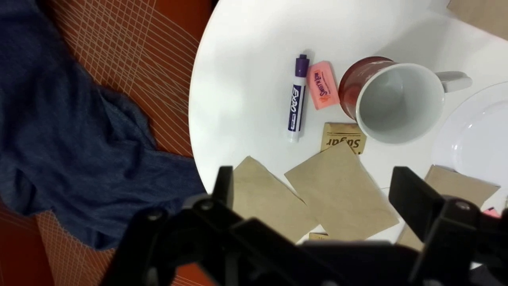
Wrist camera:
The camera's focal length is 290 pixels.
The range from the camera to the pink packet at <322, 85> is 0.403 metres.
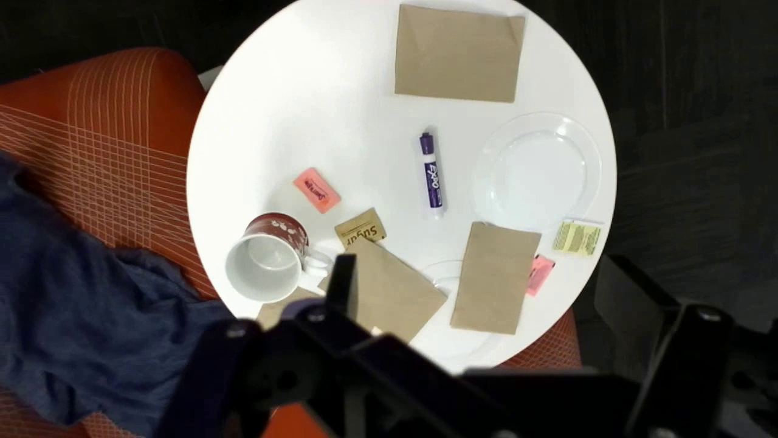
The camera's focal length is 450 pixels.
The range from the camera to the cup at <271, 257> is 0.644 metres.
